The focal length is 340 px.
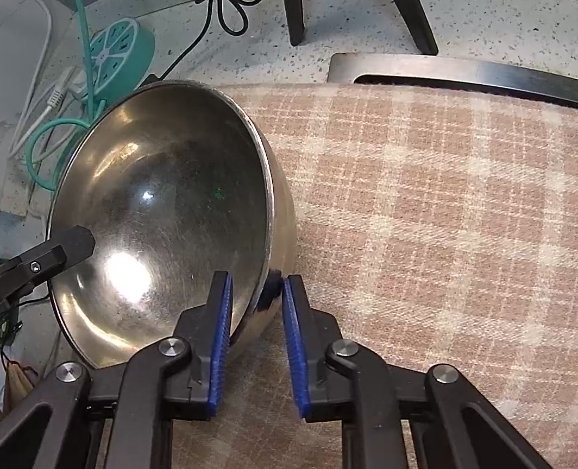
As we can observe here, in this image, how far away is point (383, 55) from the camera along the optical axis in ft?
0.689

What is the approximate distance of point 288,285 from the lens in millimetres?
116

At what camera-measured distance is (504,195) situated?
0.145 m

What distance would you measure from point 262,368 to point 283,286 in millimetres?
83

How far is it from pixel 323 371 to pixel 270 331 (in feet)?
0.341

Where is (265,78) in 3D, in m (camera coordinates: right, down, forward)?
(-0.017, -0.124, 0.246)

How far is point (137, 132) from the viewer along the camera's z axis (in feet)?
0.541

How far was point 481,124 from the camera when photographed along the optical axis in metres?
0.155

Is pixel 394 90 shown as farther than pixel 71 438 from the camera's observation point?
Yes

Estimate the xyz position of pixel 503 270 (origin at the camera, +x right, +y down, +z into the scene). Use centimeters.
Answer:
(10.6, 2.0, 14.1)

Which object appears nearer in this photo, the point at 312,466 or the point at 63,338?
the point at 312,466

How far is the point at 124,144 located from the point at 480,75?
0.233m

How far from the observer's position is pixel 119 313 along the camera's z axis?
16.1cm

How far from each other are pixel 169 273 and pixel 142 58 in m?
0.260

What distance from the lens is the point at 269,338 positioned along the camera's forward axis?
0.179 metres

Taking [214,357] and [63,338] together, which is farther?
[63,338]

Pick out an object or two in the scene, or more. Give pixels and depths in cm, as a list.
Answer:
- steel bowl (169, 217): 17.0 cm

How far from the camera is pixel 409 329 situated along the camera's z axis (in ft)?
0.503
